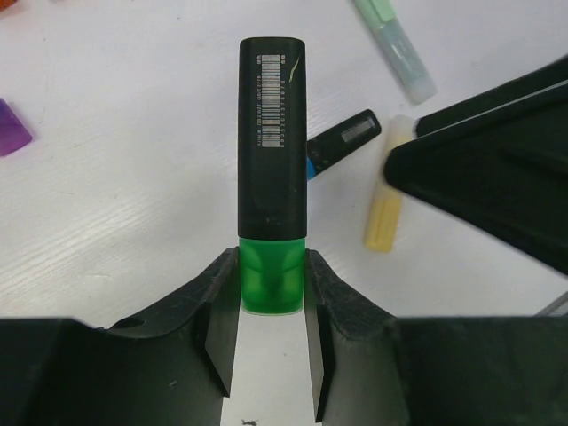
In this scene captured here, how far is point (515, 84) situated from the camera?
0.554ft

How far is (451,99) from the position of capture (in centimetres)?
32.1

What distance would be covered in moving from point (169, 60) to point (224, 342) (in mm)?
236

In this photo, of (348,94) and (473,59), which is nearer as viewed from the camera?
(348,94)

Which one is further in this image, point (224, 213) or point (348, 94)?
point (348, 94)

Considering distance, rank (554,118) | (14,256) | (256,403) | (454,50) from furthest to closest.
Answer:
(454,50), (256,403), (14,256), (554,118)

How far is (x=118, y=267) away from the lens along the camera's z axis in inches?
9.81

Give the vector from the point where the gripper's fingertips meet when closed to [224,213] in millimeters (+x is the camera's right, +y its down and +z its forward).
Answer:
(-42, -20, 119)

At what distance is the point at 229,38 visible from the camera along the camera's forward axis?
0.273 metres

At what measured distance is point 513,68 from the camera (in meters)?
0.340

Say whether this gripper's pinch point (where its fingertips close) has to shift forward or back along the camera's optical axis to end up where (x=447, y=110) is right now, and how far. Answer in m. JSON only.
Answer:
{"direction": "forward", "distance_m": 0.035}

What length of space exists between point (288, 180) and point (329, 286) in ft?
0.152

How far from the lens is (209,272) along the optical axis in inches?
4.44

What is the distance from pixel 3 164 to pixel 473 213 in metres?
0.282

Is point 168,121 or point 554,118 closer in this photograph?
point 554,118

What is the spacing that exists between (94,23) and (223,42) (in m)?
0.093

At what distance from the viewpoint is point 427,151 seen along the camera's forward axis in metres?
0.106

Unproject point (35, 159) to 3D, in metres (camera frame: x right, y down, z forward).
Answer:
(-0.174, -0.041, 0.238)

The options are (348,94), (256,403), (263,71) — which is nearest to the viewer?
(263,71)

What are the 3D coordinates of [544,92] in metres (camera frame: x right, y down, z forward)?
(0.067, -0.032, 0.089)

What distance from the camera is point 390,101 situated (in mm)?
306

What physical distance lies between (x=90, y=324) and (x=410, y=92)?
317mm

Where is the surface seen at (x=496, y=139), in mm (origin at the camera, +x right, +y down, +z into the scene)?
(59, -22, 97)

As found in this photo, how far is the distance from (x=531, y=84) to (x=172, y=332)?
19.2cm

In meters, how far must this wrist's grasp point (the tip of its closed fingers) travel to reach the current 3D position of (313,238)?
0.138

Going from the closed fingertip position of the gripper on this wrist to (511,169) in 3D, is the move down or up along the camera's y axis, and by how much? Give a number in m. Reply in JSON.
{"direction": "up", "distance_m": 0.030}

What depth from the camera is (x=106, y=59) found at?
0.824 feet
